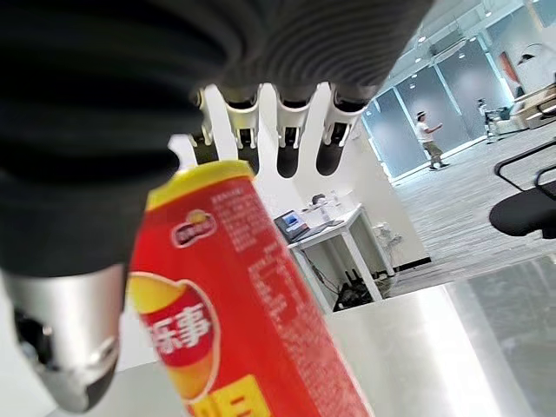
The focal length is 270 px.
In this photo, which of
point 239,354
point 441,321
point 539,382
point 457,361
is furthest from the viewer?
point 441,321

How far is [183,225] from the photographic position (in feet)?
0.290

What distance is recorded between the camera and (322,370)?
9.4 cm

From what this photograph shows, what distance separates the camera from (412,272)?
1.800 m

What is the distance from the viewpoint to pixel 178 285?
0.087m

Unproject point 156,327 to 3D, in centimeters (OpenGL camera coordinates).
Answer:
(-3.5, -3.4, -8.9)

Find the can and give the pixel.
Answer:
[235, 305]

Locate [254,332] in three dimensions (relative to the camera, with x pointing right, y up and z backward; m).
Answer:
(-0.003, -0.035, -0.087)

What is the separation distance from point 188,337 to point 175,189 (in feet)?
0.155

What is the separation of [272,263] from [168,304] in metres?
0.036

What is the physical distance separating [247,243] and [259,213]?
13 millimetres

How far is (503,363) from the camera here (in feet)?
0.818

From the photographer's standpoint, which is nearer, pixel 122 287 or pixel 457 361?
pixel 122 287

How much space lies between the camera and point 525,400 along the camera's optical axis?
0.212 metres

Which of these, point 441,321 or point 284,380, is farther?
point 441,321

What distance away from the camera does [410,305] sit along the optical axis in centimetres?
36.7

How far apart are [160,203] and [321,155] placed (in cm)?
10.2

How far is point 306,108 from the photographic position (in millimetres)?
132
